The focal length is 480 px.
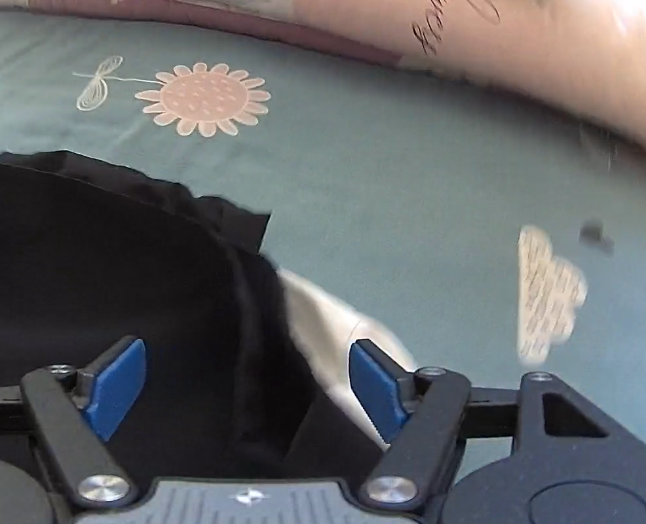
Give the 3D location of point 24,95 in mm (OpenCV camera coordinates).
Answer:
(-348, -198, 481)

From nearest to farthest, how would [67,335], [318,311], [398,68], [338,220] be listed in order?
[67,335] → [318,311] → [338,220] → [398,68]

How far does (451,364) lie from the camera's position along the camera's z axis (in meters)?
0.329

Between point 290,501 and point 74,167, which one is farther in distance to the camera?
point 74,167

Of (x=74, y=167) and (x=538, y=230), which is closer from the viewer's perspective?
(x=74, y=167)

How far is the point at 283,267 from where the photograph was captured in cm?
36.6

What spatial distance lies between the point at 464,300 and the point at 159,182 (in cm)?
24.1

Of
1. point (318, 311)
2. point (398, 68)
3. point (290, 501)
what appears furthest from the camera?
point (398, 68)

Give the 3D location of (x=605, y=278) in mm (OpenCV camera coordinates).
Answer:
(263, 18, 402)

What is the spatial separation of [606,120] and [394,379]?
23.53 inches

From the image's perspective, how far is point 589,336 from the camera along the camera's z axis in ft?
1.173

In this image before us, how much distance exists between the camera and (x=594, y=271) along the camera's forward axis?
0.405m

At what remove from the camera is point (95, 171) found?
32.0 cm

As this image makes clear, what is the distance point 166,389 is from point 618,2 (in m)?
0.665

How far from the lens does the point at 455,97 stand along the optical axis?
22.39 inches

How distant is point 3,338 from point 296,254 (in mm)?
237

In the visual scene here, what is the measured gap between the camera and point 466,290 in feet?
1.225

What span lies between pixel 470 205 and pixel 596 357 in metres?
0.179

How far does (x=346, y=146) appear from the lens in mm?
472

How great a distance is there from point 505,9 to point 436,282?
348mm

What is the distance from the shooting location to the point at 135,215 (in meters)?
0.218

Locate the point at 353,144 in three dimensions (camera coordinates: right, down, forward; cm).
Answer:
(3.1, -11.4, 47.5)

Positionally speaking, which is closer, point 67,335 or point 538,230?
point 67,335
